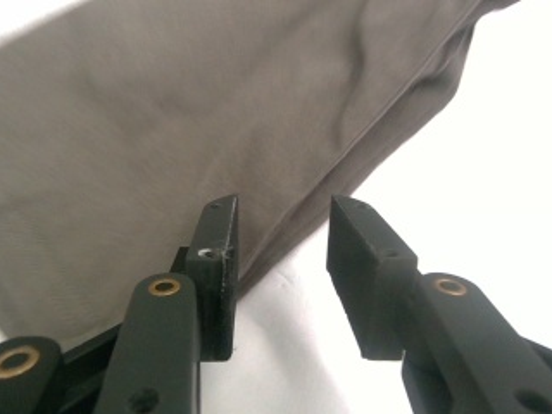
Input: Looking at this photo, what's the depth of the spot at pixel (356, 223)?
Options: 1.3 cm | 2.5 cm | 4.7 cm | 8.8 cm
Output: 8.8 cm
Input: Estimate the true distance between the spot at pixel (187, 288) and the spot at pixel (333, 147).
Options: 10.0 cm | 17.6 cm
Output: 10.0 cm
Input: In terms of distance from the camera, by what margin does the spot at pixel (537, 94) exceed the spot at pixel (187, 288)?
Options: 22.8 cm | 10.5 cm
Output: 10.5 cm
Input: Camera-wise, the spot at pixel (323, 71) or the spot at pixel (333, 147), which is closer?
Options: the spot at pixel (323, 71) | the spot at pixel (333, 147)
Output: the spot at pixel (333, 147)
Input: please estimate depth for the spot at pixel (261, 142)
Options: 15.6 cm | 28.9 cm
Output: 15.6 cm
